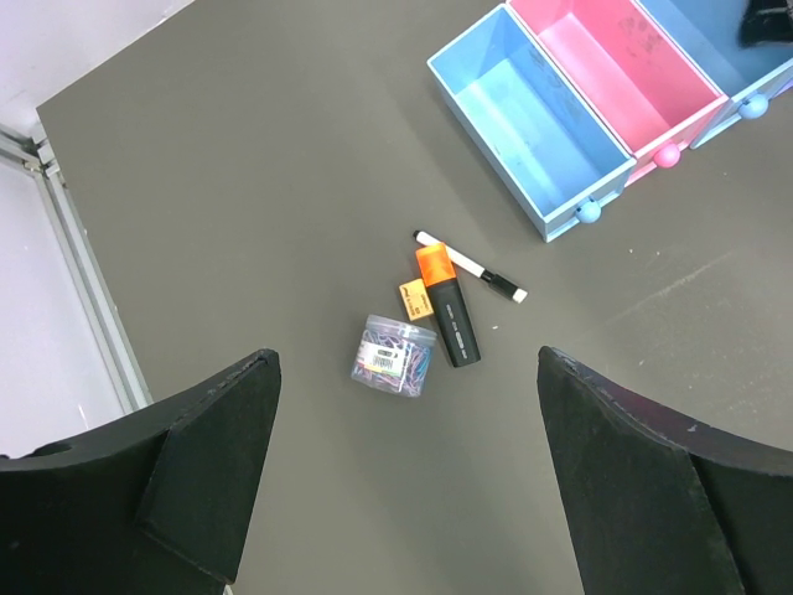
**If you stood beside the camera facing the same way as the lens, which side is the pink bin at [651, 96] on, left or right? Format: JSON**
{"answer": "right"}

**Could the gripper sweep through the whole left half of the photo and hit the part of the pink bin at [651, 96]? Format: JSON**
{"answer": "no"}

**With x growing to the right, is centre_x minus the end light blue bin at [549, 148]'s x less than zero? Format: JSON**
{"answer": "yes"}

